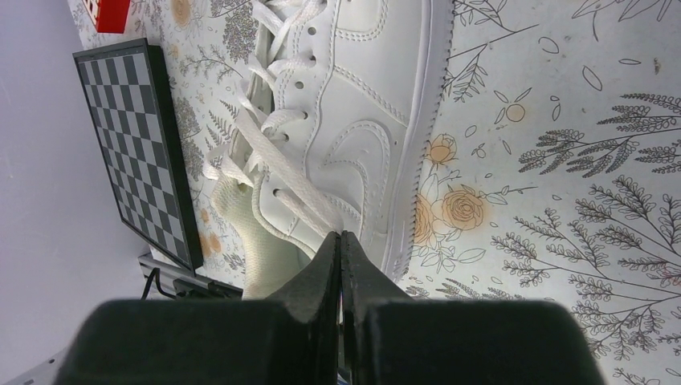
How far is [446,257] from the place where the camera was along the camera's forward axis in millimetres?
234

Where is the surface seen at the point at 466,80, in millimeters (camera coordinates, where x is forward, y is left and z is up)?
(192, -68, 64)

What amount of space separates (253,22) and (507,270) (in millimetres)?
275

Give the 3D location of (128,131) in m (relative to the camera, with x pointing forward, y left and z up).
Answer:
(0.515, 0.323, 0.097)

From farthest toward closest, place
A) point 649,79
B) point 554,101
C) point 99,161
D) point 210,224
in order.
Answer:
point 99,161
point 210,224
point 554,101
point 649,79

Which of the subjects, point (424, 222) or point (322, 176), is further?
point (424, 222)

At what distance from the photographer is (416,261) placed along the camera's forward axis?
25.1cm

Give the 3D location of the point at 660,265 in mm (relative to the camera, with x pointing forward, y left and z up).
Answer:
(158, -146, -32)

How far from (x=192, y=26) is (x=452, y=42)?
28.9 centimetres

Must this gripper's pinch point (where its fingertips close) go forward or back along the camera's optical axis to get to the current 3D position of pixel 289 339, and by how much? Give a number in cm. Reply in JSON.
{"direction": "back", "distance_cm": 11.0}

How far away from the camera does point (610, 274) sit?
172mm

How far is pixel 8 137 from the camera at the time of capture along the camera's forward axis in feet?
1.994

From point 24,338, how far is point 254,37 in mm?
721

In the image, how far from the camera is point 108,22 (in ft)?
1.477

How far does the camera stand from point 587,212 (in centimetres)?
17.1

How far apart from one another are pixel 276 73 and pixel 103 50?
0.474 meters

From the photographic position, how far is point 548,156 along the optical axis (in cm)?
17.6

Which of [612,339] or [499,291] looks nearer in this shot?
[612,339]

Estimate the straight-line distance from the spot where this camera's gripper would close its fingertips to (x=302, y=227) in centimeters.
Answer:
2.5

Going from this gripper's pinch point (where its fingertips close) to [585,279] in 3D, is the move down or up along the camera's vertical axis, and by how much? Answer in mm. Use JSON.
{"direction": "down", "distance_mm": 25}

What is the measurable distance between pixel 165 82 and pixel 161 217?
0.208 meters

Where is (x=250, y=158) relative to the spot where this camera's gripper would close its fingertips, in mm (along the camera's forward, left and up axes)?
(12, 43, 36)

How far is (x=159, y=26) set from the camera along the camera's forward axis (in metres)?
0.403

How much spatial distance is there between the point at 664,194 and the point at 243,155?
18.9 centimetres

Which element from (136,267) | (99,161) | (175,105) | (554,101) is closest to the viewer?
(554,101)

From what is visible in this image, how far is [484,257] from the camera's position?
0.215 meters
